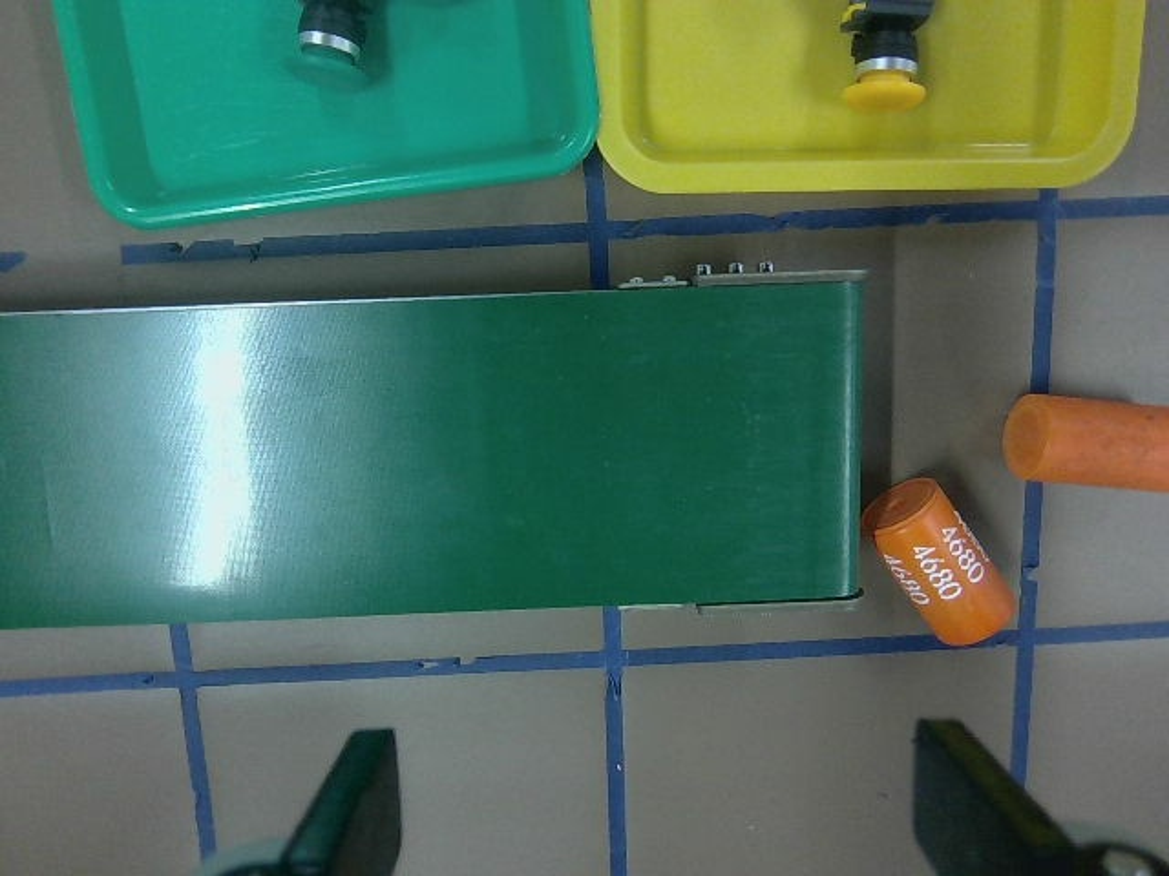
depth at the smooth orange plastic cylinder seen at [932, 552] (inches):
17.0
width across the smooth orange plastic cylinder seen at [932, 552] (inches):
1.8
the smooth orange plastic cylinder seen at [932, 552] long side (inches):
3.5
